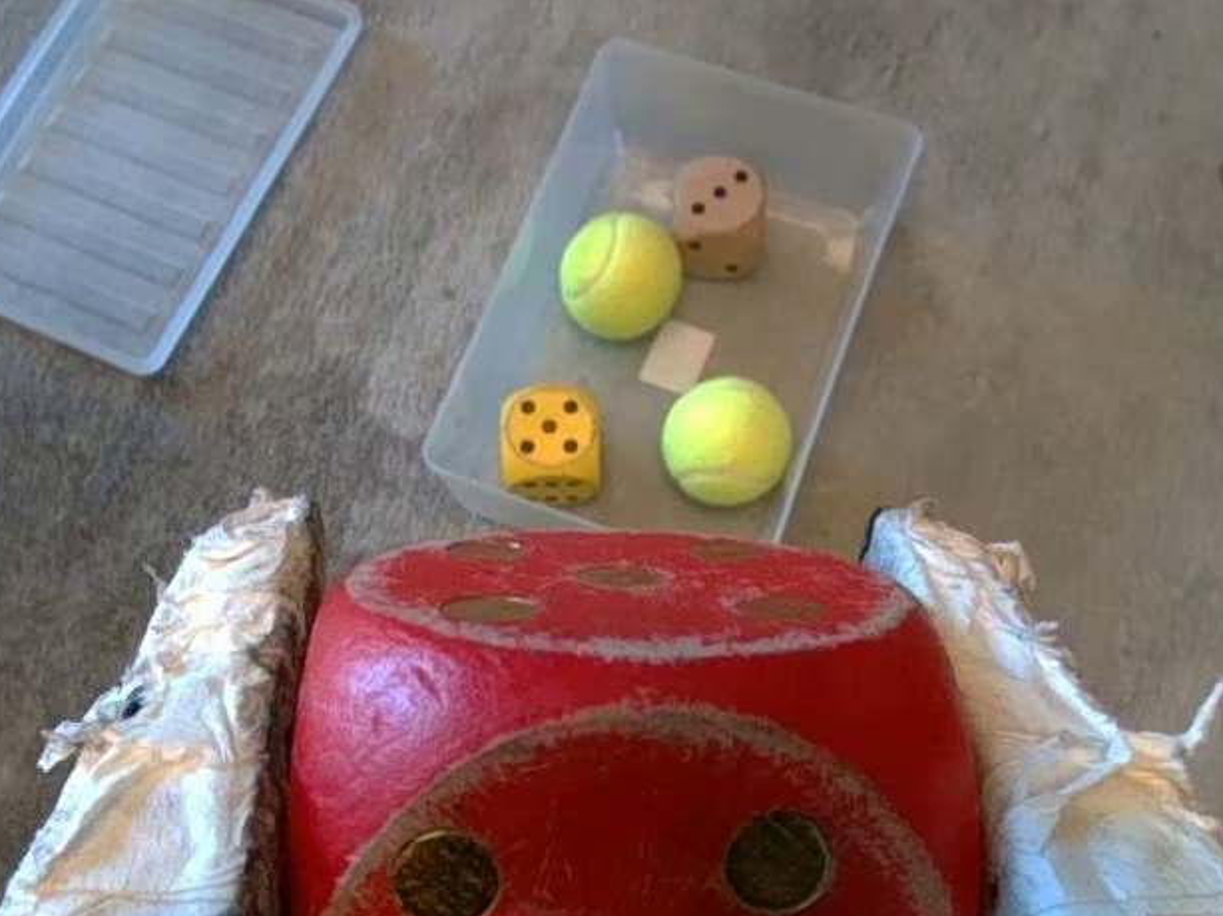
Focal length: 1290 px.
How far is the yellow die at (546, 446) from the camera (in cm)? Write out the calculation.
True span ≈ 5.2 cm
Endpoints: (500, 446), (600, 446)
Span in pixels = 600 - 500 = 100 px
Distance = focal length × true span / span in pixels = 1290 × 5.2 / 100 = 67.1 cm
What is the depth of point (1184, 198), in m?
0.738
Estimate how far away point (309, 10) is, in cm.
81.5
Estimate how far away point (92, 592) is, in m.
0.723
